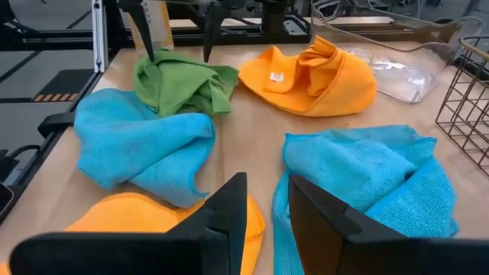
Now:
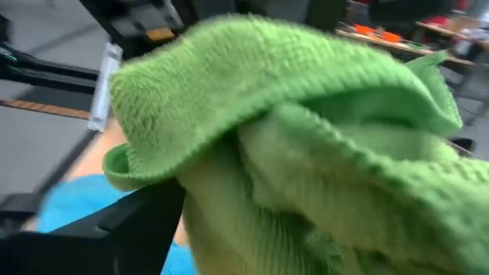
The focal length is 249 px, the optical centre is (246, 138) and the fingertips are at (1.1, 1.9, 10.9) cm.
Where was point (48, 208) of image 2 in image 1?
[79, 111]
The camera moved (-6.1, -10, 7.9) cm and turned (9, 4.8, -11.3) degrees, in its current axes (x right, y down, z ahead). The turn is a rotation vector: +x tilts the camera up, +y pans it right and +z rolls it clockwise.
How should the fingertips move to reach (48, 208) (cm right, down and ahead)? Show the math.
In image 1: (79, 111)
Lens distortion: small
Corrected for the turn = (79, 111) rotated by (-9, -4.8, 11.3) degrees = (55, 114)
Disparity in y = 114 − 208 = -94 px
Pixels from centre = 114 − 138 = -24 px
Depth = (focal length × move down − pixels from centre × move ahead) ÷ disparity = (249 × (-10) − (-24) × 7.9) ÷ (-94) = (-2490 − (-189.6)) ÷ (-94) = -2300.4 ÷ (-94) = 24.5 cm
Right of the camera ≈ -19.8 cm
Down from the camera ≈ 6.9 cm
From the fingertips = (right, down, depth) − fingertips = (-19.8, 6.9, 24.5) − (1.1, 1.9, 10.9) = (-20.9, 5.0, 13.6) cm
Between the fingers? no
